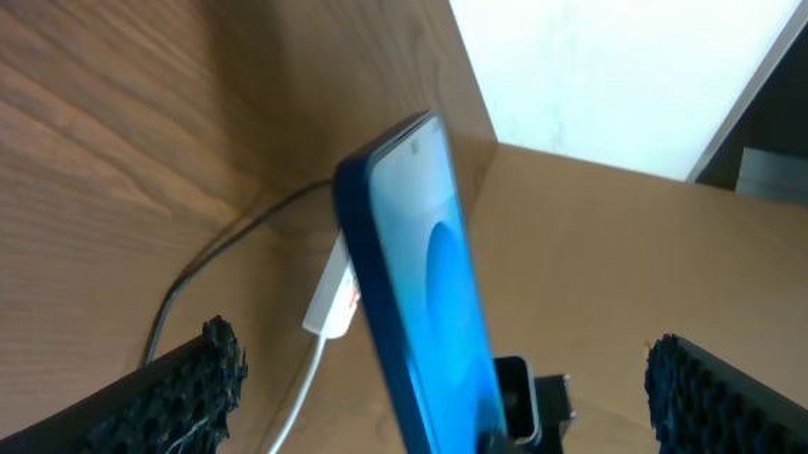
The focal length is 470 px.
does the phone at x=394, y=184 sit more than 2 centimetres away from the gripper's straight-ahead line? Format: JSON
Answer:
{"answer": true}
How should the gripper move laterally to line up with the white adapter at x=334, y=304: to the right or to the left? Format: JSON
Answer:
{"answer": "left"}
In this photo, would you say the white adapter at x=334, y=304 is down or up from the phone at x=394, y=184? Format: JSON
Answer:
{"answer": "down"}
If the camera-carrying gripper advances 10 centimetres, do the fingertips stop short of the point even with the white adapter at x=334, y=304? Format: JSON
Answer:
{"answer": true}
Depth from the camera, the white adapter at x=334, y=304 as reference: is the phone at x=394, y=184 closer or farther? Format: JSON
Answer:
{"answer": "closer"}
